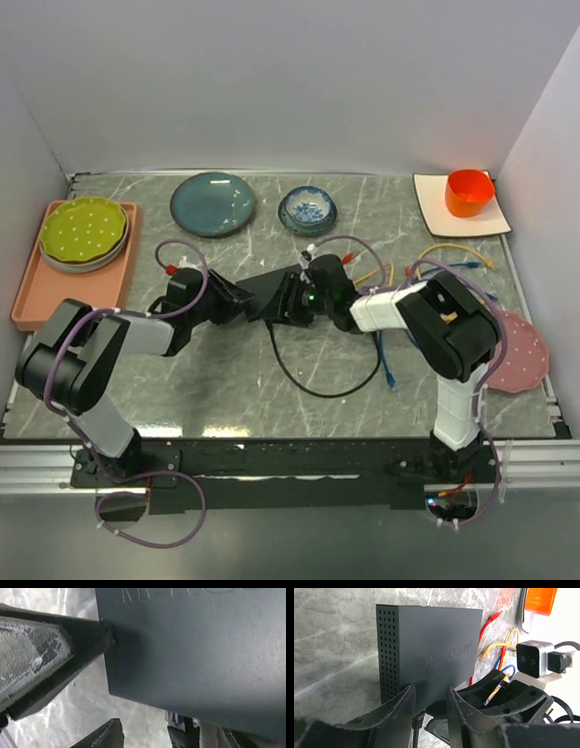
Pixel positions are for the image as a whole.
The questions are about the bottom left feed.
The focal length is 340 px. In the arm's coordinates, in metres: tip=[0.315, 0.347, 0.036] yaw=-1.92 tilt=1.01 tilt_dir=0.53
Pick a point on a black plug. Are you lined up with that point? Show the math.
Black plug: at (184, 740)
Going straight down, the gripper lands at: (175, 725)
Offset right in the picture ≈ 0.005 m
Offset up in the picture ≈ -0.007 m
Picture right, in the arm's axes = (cos(yaw), sin(yaw)) = (cos(-1.92), sin(-1.92)) = (-0.342, -0.940)
Picture up, in the arm's axes = (-sin(yaw), cos(yaw)) = (0.940, -0.342)
Move = offset right · picture right + offset up · picture up = 0.005 · (-0.342, -0.940) + (-0.007) · (0.940, -0.342) = (-0.008, -0.002) m
Target = tip + move = (0.315, 0.347) + (-0.008, -0.002) = (0.307, 0.345) m
Distance to move = √((-0.008)² + (-0.002)²) = 0.008 m
Lined up (within 0.02 m)? 0.008 < 0.02, so yes
